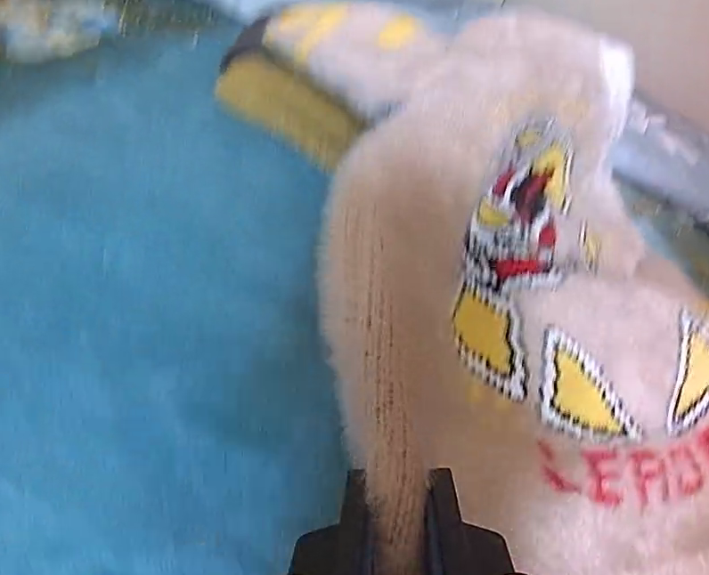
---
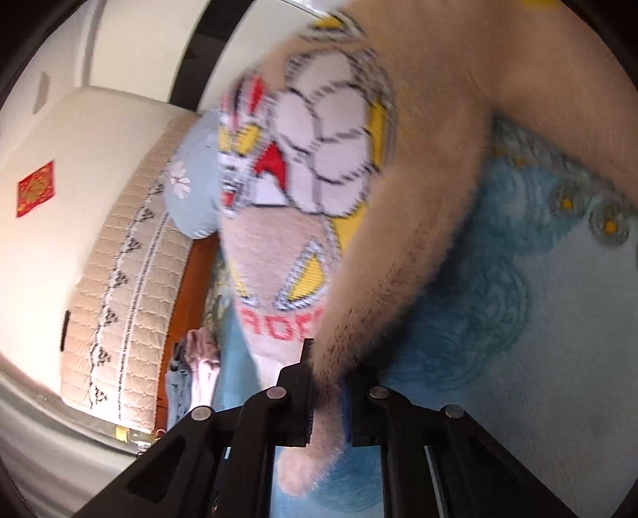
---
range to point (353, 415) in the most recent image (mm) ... 73
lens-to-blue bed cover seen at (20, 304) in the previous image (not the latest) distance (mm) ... 208
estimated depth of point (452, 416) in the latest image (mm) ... 63
